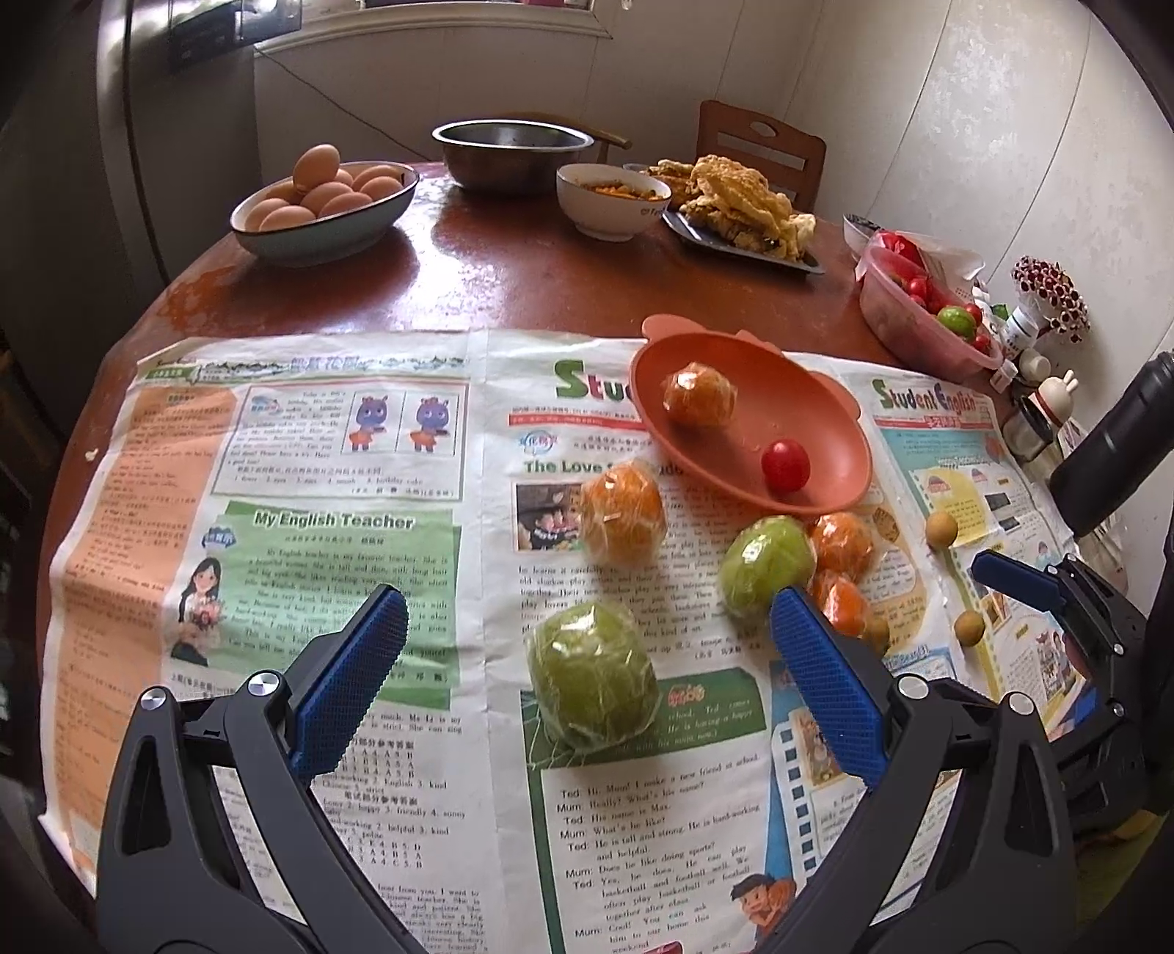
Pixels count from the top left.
The plastic-wrapped orange at pixel (621,521) width? Use a full sentence.
=> The span of the plastic-wrapped orange at pixel (621,521) from edge to edge is 1.4 inches.
What's the depth of the plastic-wrapped green fruit at pixel (593,677) in this frame? Use a full sentence.
=> The photo places the plastic-wrapped green fruit at pixel (593,677) at a depth of 5.3 inches.
closest to cam between the white food bowl at pixel (601,216) and the red cherry tomato at pixel (784,461)? Use a full sentence.
=> The white food bowl at pixel (601,216) and the red cherry tomato at pixel (784,461) differ in depth, and the closer of them is the red cherry tomato.
